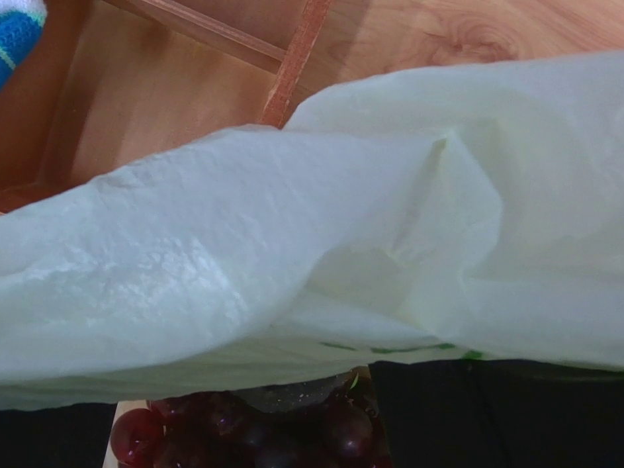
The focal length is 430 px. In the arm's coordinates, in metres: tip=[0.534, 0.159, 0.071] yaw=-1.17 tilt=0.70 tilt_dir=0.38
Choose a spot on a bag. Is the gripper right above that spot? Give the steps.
Bag: pixel (441, 226)
Going straight down, the gripper lands at: (247, 286)
Offset right in the image ≈ 0.031 m
Offset up in the image ≈ 0.034 m
Image right, in the arm's axes = (cos(yaw), sin(yaw)) = (cos(-1.17), sin(-1.17)) = (0.390, -0.921)
Image up, in the arm's axes = (-sin(yaw), cos(yaw)) = (0.921, 0.390)
Move = offset right · image right + offset up · image up = 0.031 · (0.390, -0.921) + 0.034 · (0.921, 0.390) = (0.043, -0.015) m
Target = tip + move = (0.534, 0.159) + (0.043, -0.015) = (0.577, 0.144) m
Length of the move = √(0.043² + (-0.015)²) = 0.046 m
Lined up (within 0.02 m)? 0.046 ≥ 0.02, so no
